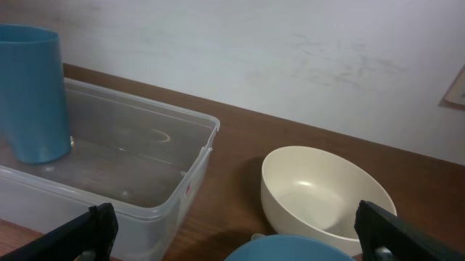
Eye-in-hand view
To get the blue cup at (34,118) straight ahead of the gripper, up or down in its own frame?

down

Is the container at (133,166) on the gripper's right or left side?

left

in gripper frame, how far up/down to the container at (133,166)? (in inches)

5.2 down

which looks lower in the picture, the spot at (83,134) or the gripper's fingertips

the gripper's fingertips

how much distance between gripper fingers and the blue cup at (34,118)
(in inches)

12.5

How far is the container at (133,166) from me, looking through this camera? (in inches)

14.3

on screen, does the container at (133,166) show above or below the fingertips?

above

